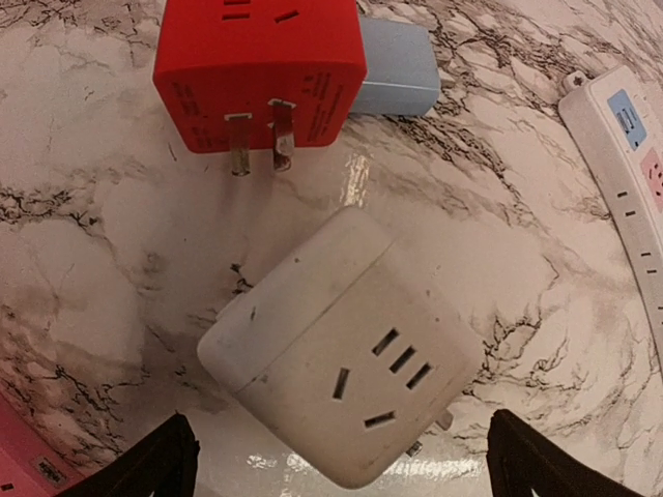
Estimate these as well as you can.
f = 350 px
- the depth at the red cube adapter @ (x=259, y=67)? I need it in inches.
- Approx. 3.2 in.
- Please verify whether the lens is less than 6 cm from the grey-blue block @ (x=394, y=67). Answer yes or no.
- No.
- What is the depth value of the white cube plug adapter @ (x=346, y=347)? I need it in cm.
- Approx. 7.8 cm.
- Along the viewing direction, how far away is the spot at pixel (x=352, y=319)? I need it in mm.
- Approx. 79 mm.
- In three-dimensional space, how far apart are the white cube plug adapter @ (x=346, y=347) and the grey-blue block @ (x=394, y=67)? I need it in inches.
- Approx. 4.2 in.
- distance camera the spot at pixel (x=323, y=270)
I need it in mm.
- Approx. 79 mm.
